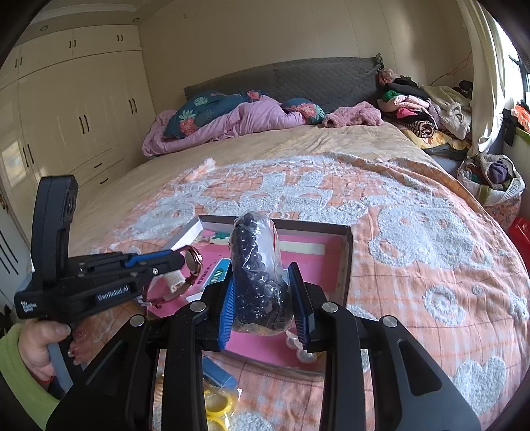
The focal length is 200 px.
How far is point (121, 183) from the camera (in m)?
1.07
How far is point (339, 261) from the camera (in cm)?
28.8
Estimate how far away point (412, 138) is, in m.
1.03
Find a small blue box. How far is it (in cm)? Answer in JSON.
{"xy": [218, 370], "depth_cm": 15.7}
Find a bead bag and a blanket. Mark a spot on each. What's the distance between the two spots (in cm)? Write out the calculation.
Bead bag: at (258, 275), depth ≈ 10.1 cm
Blanket: at (431, 259), depth ≈ 23.7 cm
Gap across the image ≈ 27.2 cm
Depth gap = 23.7 - 10.1 = 13.6 cm
Total distance = sqrt(gap across the image^2 + depth gap^2) = sqrt(27.2^2 + 13.6^2) = 30.4 cm
